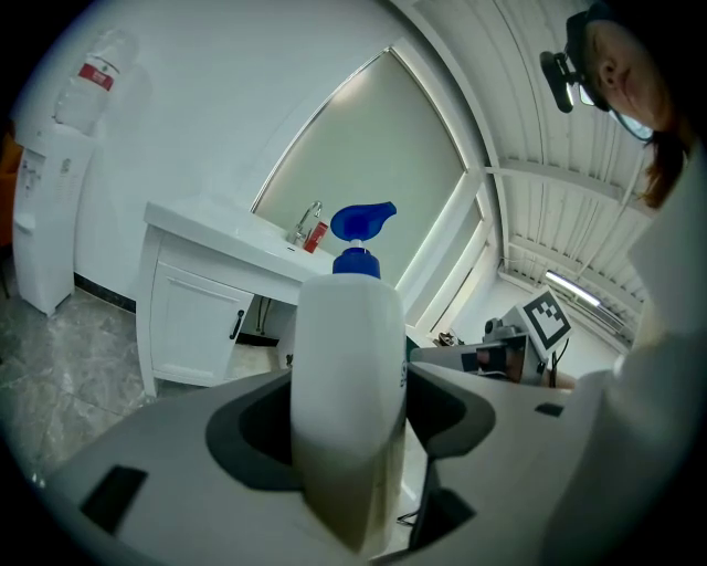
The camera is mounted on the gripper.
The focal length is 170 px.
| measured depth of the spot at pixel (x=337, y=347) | 3.2 inches. |
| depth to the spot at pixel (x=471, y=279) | 126.3 inches. |
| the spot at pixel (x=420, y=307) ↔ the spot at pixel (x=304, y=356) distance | 108.5 inches. |
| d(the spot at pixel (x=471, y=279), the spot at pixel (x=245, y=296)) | 156.9 inches. |
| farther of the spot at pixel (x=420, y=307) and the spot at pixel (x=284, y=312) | The spot at pixel (x=420, y=307). |
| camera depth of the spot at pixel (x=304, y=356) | 3.3 inches. |
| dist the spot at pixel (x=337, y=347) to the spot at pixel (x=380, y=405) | 1.5 inches. |
